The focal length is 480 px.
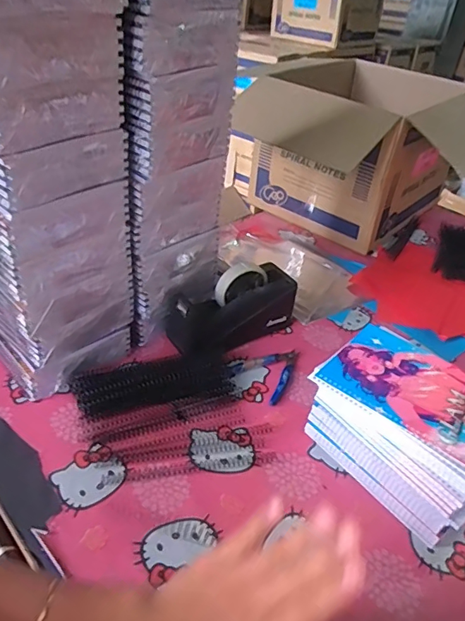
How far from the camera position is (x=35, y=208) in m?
0.503

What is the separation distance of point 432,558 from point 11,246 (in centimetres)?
56.6

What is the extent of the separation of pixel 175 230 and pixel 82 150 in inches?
7.29

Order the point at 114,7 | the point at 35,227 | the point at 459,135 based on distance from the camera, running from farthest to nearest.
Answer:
the point at 459,135 → the point at 35,227 → the point at 114,7

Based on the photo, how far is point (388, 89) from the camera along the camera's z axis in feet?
4.675

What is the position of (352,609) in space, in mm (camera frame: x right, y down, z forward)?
(119, 296, 477)

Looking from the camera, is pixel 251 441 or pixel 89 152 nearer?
pixel 89 152

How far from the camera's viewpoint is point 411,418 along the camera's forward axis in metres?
0.529

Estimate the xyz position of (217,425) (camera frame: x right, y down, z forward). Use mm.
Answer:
(-20, 155, 645)

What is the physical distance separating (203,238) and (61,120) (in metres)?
0.293

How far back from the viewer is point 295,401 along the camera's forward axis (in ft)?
2.267

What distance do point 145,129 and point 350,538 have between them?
18.39 inches

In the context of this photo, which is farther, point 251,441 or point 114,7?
point 251,441

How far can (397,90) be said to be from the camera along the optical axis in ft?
4.697

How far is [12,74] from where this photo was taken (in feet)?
1.394

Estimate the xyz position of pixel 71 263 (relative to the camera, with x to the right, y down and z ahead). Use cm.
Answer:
(-19.3, -5.6, 57.3)

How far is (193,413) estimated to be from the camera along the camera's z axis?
65.3cm

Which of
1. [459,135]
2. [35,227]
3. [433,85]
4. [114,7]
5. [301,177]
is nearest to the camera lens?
[114,7]

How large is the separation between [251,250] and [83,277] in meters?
0.755

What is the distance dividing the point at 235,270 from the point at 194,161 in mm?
184

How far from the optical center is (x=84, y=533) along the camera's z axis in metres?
0.518

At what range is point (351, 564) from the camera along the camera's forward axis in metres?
0.313

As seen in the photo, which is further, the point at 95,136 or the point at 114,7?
the point at 95,136
